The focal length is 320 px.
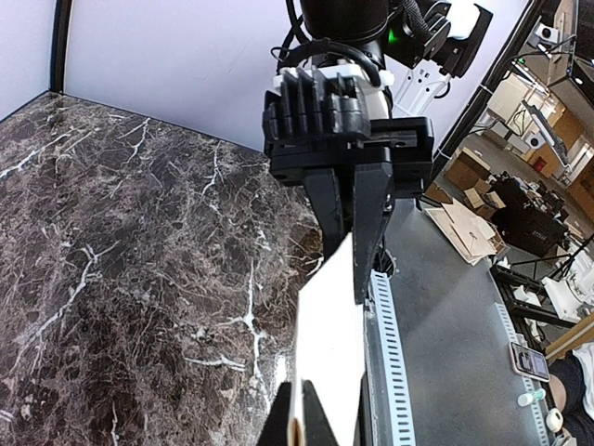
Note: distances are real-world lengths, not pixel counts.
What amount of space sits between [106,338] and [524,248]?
3936 mm

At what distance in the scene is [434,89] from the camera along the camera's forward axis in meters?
0.426

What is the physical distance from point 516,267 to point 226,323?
10.832 feet

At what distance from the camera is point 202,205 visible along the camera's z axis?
0.510 m

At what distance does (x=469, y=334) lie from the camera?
519 mm

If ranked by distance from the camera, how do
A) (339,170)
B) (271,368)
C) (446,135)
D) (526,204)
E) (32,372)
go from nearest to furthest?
(339,170) → (32,372) → (271,368) → (446,135) → (526,204)

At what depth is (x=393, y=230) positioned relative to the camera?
66.9 cm

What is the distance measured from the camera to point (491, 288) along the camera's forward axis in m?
0.667

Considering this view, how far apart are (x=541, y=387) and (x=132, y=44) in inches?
47.20

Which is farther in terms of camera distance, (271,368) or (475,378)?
(475,378)

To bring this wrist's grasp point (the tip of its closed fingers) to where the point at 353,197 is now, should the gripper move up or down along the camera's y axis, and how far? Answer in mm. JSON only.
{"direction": "up", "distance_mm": 70}

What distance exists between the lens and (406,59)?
22.7 cm

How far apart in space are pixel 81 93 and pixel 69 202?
1.501 ft

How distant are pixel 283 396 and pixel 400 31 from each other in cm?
24.6

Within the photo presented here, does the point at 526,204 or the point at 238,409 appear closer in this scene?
the point at 238,409

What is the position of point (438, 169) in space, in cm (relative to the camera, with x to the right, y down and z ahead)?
(38.8, -14.3, 75.9)

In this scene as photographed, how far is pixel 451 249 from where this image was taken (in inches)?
28.16

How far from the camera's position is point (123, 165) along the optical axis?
1.653 ft

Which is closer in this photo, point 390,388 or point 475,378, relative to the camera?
point 390,388

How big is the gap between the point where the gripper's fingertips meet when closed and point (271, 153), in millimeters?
135

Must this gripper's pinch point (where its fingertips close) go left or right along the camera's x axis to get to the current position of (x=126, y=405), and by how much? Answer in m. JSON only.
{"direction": "left", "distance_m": 0.167}

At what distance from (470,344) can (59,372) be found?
636 millimetres

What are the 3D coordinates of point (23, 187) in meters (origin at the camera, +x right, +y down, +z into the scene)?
(-0.419, -0.059, 0.379)

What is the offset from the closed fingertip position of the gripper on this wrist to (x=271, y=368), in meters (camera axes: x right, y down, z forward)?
(-0.024, 0.118, 0.262)

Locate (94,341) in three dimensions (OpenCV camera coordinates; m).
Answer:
(-0.214, 0.128, 0.289)

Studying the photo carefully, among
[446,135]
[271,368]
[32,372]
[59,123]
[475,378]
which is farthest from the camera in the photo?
[446,135]

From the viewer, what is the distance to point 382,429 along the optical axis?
334 mm
